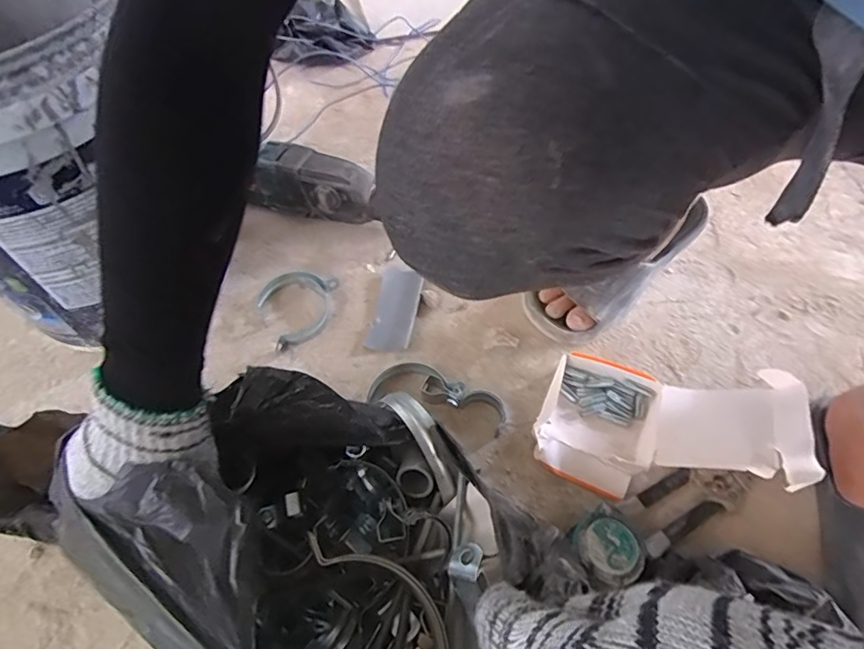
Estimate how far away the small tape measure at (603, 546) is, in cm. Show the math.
Edge pixels: (590, 511), (630, 584)
True size ≈ 7.6 cm
Size in pixels = sqrt((630 - 590)^2 + (584 - 511)^2) = 83 px
Focal length ≈ 520 px
Depth = focal length * true size / size in pixels = 520 * 7.6 / 83 = 47.6 cm
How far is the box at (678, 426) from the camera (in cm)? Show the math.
Edge pixels: (534, 421), (814, 444)
True size ≈ 28.5 cm
Size in pixels = sqrt((814 - 534)^2 + (444 - 421)^2) = 281 px
Depth = focal length * true size / size in pixels = 520 * 28.5 / 281 = 52.7 cm
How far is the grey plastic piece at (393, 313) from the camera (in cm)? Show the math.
Edge pixels: (406, 266), (382, 352)
True size ≈ 11.5 cm
Size in pixels = sqrt((406 - 382)^2 + (352 - 266)^2) = 89 px
Depth = focal length * true size / size in pixels = 520 * 11.5 / 89 = 67.2 cm
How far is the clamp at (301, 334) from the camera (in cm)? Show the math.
Edge pixels: (256, 306), (333, 307)
True size ≈ 10.0 cm
Size in pixels = sqrt((333 - 256)^2 + (307 - 306)^2) = 77 px
Depth = focal length * true size / size in pixels = 520 * 10.0 / 77 = 67.5 cm
